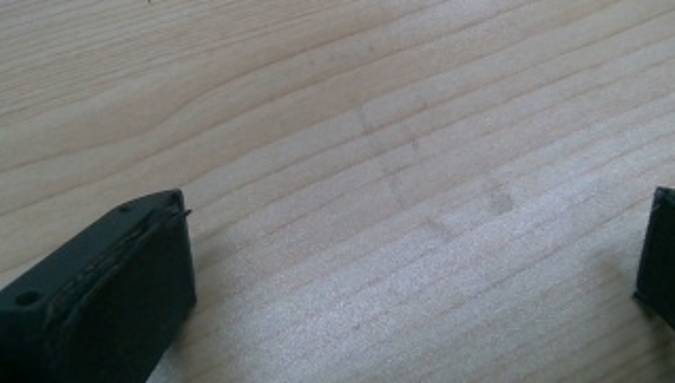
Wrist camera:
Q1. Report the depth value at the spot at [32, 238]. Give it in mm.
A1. 109 mm

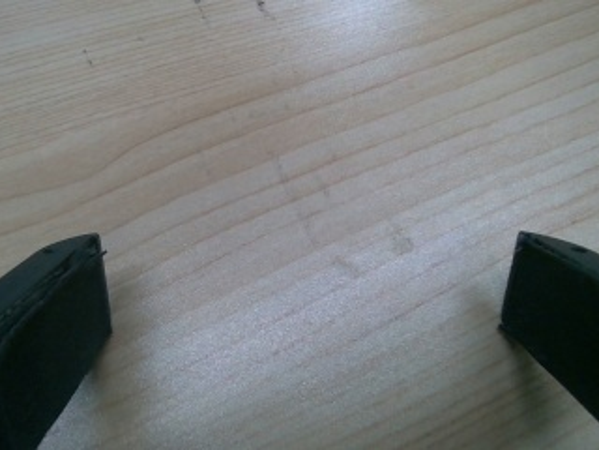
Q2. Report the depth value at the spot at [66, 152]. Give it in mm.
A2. 115 mm

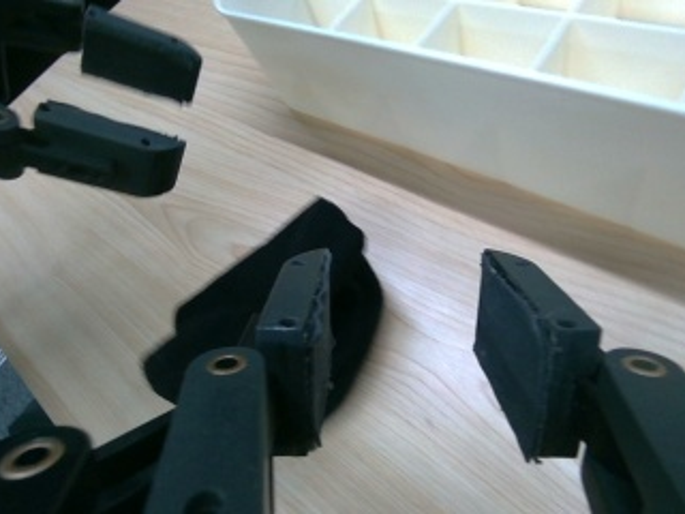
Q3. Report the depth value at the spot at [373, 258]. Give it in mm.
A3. 230 mm

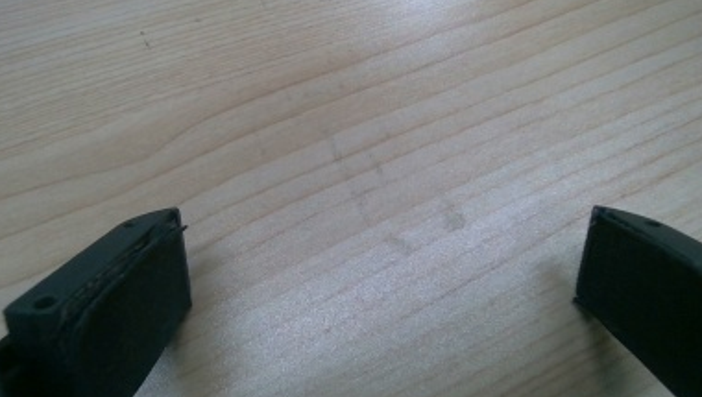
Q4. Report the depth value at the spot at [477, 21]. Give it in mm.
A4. 141 mm

